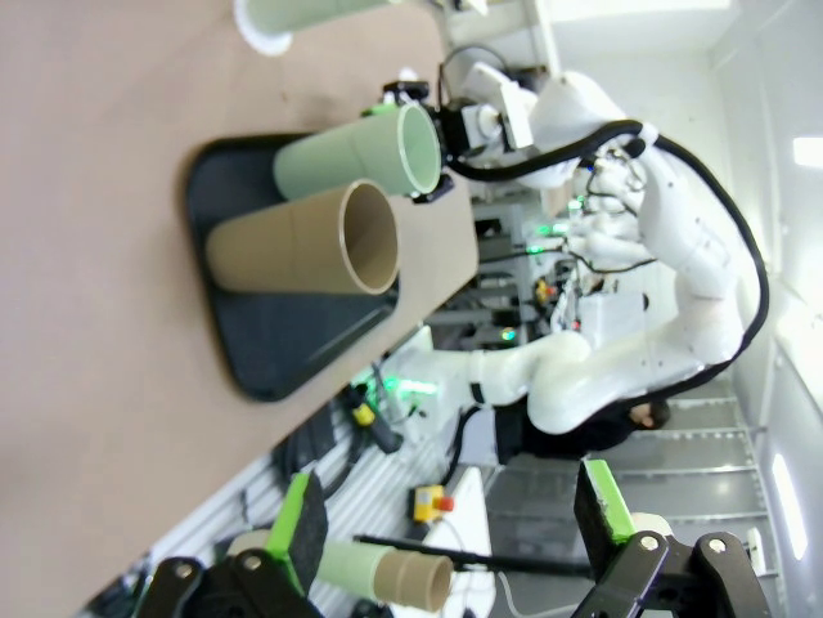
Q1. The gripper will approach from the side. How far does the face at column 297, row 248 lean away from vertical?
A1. about 5°

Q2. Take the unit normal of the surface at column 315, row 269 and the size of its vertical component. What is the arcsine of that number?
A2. about 5°

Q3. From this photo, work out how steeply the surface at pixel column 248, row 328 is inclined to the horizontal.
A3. about 1°

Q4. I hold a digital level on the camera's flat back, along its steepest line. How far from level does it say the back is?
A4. about 63°

